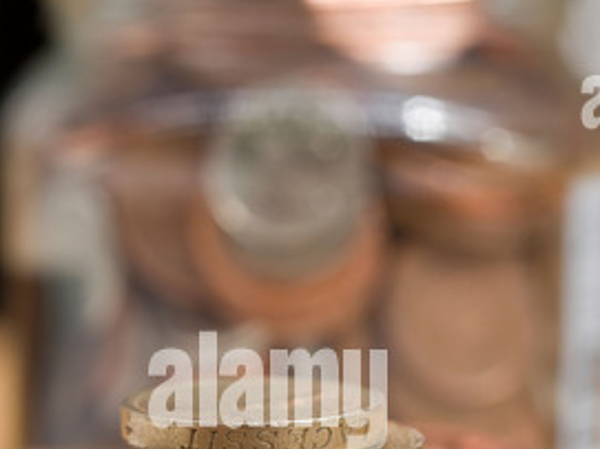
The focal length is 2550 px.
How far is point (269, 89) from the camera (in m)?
0.340
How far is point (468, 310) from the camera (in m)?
0.355
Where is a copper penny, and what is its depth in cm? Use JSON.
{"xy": [461, 326], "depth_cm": 35.5}
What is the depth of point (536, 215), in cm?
35.2
